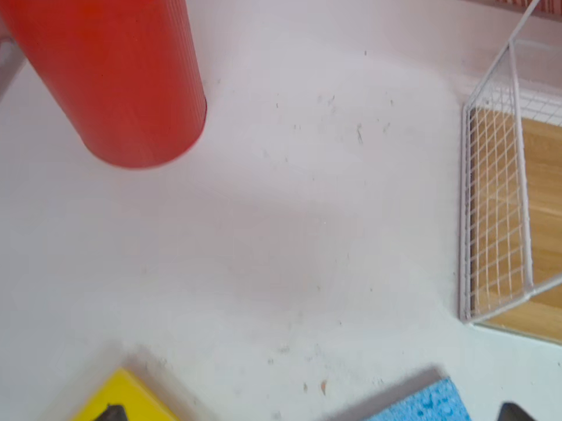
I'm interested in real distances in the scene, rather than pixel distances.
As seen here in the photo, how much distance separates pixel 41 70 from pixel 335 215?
0.714 ft

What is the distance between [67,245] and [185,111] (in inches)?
4.96

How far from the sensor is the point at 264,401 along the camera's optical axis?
261mm

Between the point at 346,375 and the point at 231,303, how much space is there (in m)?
0.094

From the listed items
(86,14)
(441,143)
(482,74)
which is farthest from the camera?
(482,74)

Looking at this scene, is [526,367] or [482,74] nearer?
[526,367]

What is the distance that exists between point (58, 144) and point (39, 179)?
0.031 meters

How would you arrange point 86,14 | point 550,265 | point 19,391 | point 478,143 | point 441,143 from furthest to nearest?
1. point 441,143
2. point 478,143
3. point 550,265
4. point 19,391
5. point 86,14

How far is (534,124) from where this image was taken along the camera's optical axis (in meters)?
0.347

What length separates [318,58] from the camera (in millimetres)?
386

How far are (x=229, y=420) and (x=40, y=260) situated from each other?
0.563 ft

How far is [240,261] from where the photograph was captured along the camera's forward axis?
0.981ft

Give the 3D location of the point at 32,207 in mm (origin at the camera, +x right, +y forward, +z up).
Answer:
(-186, 312, 3)

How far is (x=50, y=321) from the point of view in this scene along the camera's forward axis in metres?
0.279

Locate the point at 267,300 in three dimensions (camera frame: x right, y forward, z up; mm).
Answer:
(-9, 288, -61)

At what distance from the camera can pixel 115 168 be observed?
32.8 cm

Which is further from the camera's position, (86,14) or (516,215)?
(516,215)

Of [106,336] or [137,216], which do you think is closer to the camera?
[106,336]

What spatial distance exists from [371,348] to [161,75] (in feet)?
0.741

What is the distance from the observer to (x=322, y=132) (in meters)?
0.349

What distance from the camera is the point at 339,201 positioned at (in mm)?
321

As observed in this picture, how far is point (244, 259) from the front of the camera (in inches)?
11.80

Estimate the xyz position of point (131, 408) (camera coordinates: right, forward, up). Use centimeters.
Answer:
(-8.6, 23.5, -10.7)
